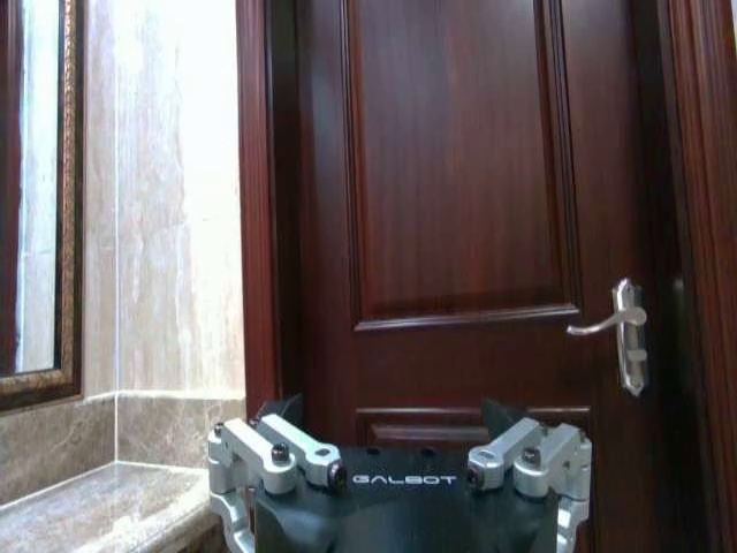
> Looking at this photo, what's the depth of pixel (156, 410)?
86 cm
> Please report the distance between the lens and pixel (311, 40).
87 cm
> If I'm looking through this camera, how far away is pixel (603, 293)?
65 cm
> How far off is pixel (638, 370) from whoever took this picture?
62 cm
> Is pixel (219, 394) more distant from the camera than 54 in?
nope
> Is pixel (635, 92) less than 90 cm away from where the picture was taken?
yep
